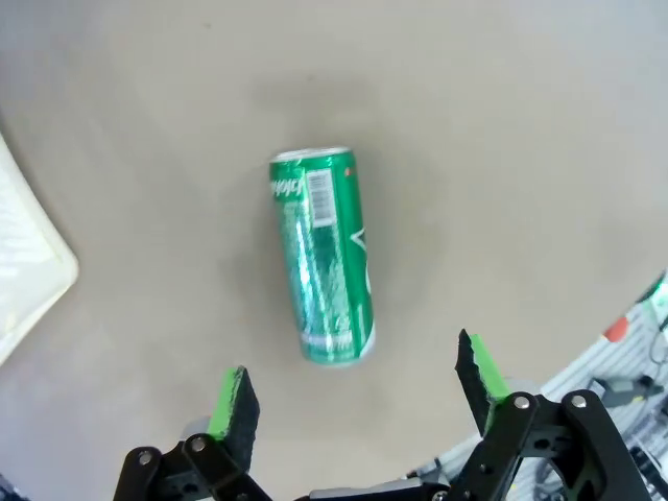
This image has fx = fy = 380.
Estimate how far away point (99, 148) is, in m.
0.225
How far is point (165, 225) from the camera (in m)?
0.246
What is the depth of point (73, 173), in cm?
22.6
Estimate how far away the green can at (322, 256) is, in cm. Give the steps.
Actual size ≈ 4.7 cm
Edge pixels: (285, 262), (366, 251)
Size in pixels = √((366 - 285)² + (262 - 251)²) = 82 px
Depth = focal length · actual size / size in pixels = 380 · 4.7 / 82 = 21.8 cm
